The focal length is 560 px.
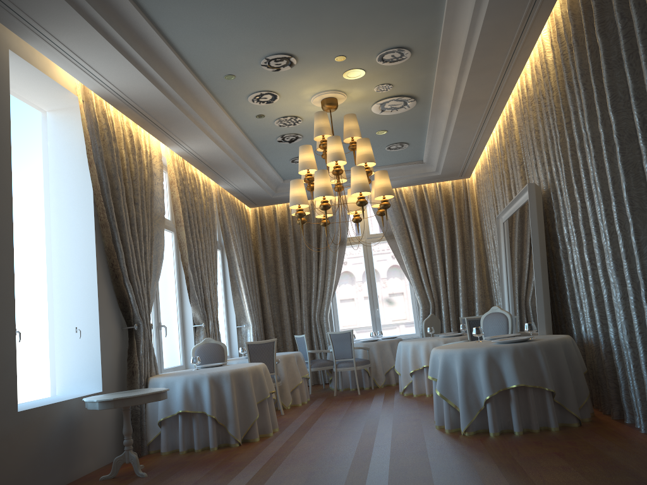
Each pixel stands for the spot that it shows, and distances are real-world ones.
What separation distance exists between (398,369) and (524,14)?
5.66 meters

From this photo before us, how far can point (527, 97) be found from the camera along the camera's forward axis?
7.37 m

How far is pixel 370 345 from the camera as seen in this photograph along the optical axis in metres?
10.4

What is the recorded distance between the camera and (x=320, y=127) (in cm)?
736

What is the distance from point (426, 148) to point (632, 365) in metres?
6.26

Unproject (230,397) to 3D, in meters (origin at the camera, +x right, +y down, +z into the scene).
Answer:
(-1.05, 1.74, 6.29)

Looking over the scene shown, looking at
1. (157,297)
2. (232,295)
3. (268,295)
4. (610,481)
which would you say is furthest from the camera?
(268,295)

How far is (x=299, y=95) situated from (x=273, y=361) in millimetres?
3854

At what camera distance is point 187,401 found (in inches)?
243

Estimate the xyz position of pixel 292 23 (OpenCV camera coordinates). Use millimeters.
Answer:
(-317, -2269, 5790)

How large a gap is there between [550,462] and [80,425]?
4.36 m

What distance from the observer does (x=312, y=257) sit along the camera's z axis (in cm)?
1242

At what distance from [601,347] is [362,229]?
25.1ft

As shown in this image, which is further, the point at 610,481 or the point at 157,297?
the point at 157,297

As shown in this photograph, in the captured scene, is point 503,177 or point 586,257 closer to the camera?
point 586,257

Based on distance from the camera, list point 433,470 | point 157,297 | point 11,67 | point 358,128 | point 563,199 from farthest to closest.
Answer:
point 157,297
point 358,128
point 563,199
point 11,67
point 433,470

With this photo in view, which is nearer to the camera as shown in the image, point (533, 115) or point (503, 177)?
point (533, 115)

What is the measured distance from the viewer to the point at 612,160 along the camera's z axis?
4.85 metres

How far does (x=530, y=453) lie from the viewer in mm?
4568

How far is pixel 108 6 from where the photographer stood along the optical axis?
5.04 m

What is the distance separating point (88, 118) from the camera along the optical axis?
6468 mm

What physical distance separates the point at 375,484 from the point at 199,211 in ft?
20.4

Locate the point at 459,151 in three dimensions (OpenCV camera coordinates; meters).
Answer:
(2.45, -1.64, 10.14)
